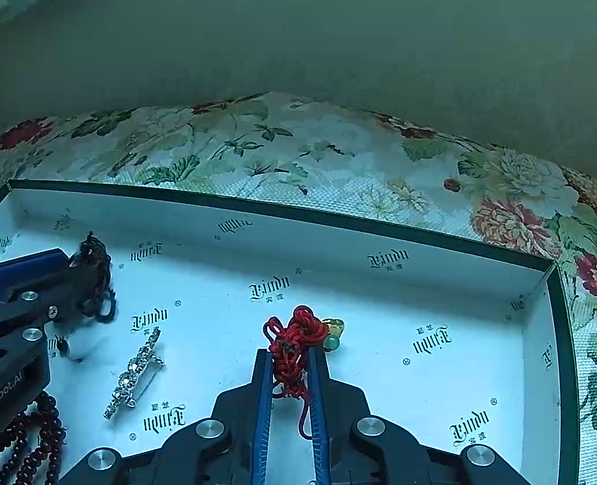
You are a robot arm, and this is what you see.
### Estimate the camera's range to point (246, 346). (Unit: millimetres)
148 mm.

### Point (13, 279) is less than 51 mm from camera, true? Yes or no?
No.

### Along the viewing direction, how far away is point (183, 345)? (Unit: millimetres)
148 mm.

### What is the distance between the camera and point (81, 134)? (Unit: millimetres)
320 mm.

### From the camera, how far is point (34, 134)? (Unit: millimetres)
344 mm.

